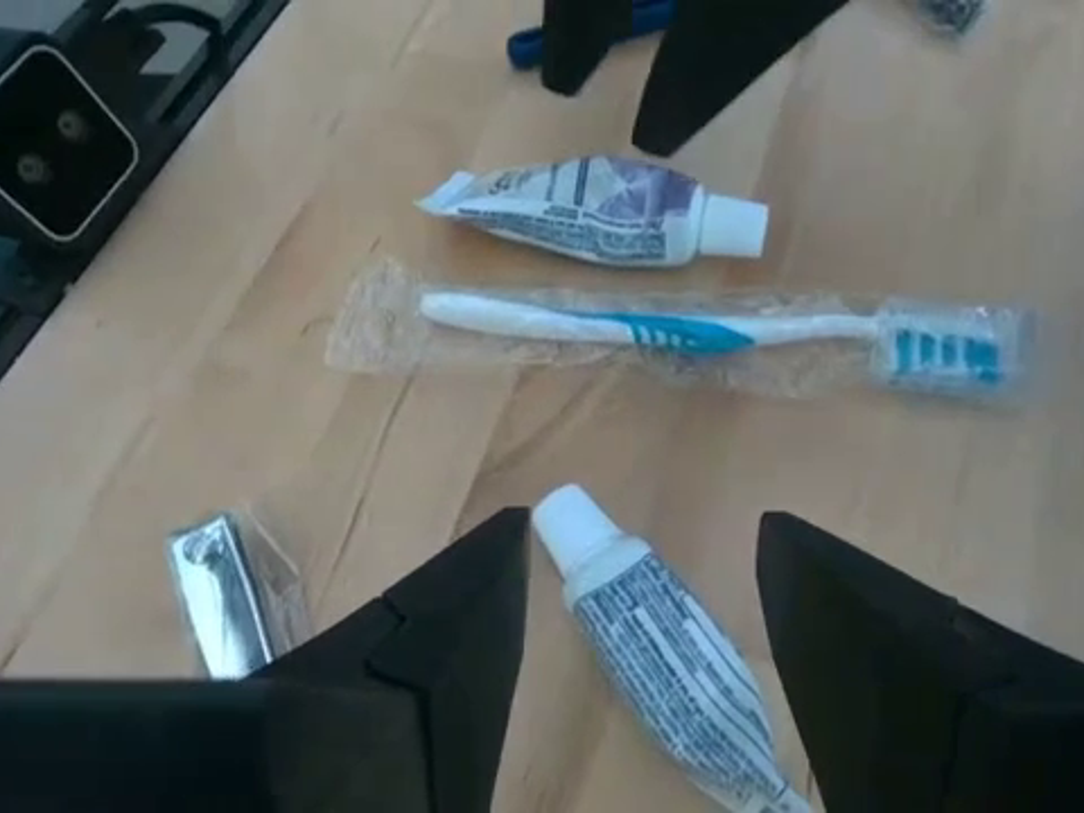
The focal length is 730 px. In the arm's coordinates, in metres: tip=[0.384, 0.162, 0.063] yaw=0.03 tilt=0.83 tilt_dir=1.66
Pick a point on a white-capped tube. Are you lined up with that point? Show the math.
White-capped tube: pixel (642, 622)
Where the gripper would land if lowered vertically: (655, 611)
Gap right in the picture ≈ -0.002 m
Gap up in the picture ≈ -0.002 m
Picture right, in the arm's axes = (cos(yaw), sin(yaw)) = (cos(0.03), sin(0.03)) = (1.000, 0.030)
Picture up, in the arm's axes = (-sin(yaw), cos(yaw)) = (-0.030, 1.000)
Move = gap right * picture right + gap up * picture up = -0.002 * (1.000, 0.030) + (-0.002) * (-0.030, 1.000) = (-0.002, -0.002) m
New position = tip + move = (0.384, 0.162) + (-0.002, -0.002) = (0.382, 0.160) m
Length of the move = sqrt((-0.002)^2 + (-0.002)^2) = 0.003 m
Lined up (within 0.02 m)? 0.003 < 0.02, so yes
